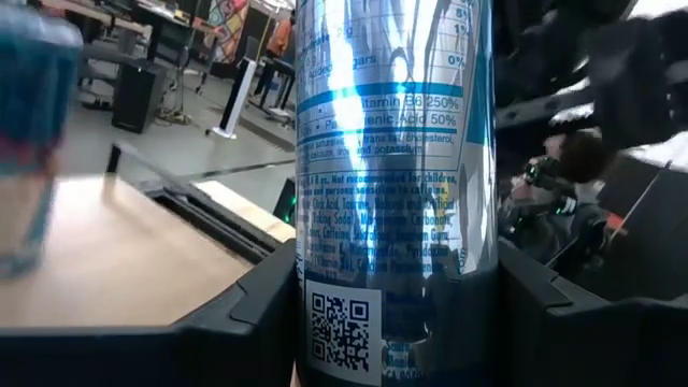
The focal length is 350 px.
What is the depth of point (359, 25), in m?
0.076
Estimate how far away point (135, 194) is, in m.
0.324
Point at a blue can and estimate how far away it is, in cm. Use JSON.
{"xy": [41, 42], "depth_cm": 15.5}
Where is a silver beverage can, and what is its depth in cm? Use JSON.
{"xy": [398, 230], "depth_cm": 7.2}
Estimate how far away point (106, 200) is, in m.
0.296
